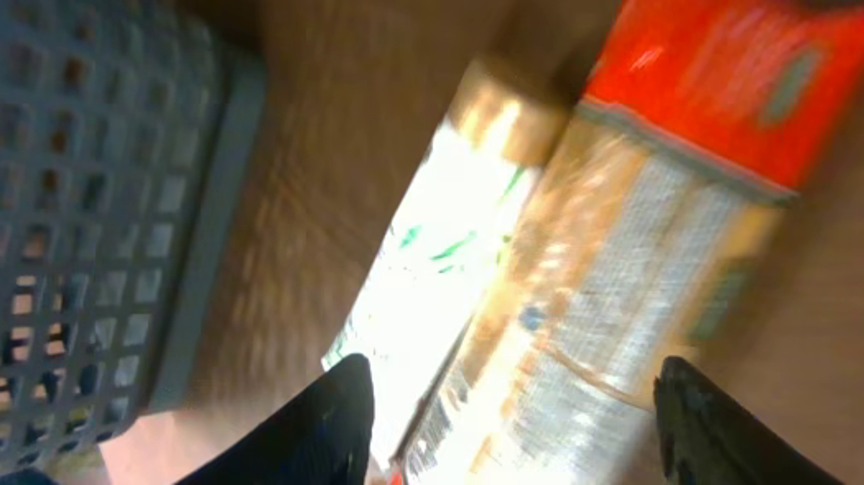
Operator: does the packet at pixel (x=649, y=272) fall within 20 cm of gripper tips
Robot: yep
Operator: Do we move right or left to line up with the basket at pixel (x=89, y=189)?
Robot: left
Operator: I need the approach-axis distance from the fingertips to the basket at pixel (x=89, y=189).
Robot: 24.0 cm
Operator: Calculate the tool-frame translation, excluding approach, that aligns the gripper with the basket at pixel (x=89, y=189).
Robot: 27.8 cm to the left, 7.4 cm down
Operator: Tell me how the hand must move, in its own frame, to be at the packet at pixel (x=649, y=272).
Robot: 4.4 cm to the right, 2.5 cm down, 7.4 cm forward
